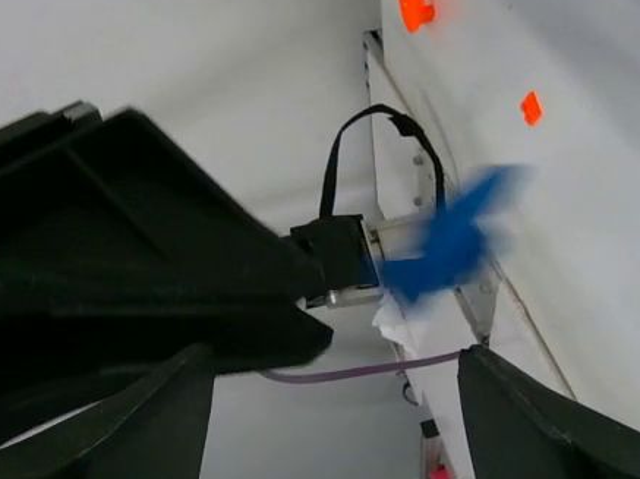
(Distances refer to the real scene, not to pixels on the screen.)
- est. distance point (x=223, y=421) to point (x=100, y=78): 876 mm
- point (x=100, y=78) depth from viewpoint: 748 mm
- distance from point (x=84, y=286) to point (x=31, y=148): 57 mm
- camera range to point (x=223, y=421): 1352 mm
